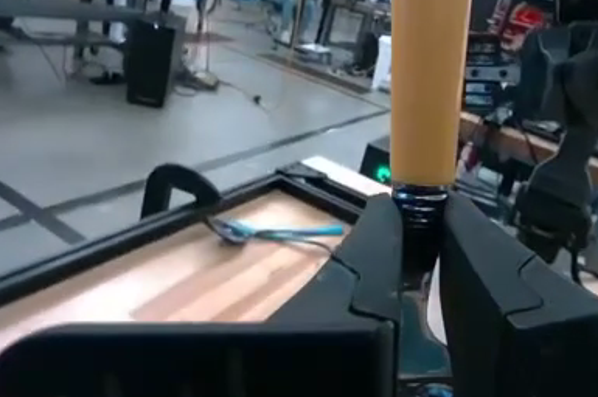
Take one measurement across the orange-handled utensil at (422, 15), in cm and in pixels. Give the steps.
True size ≈ 1.4 cm
Endpoints: (391, 14), (467, 18)
Apparent size = √((467 − 391)² + (18 − 14)²) = 76 px
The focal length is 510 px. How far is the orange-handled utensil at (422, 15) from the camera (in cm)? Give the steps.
Distance = focal length × true size / apparent size = 510 × 1.4 / 76 = 9.4 cm
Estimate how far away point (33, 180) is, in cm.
226.7
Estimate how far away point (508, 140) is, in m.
1.660
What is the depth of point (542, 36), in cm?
31.7
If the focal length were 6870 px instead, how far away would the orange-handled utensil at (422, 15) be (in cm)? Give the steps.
Distance = focal length × true size / apparent size = 6870 × 1.4 / 76 = 126.6 cm
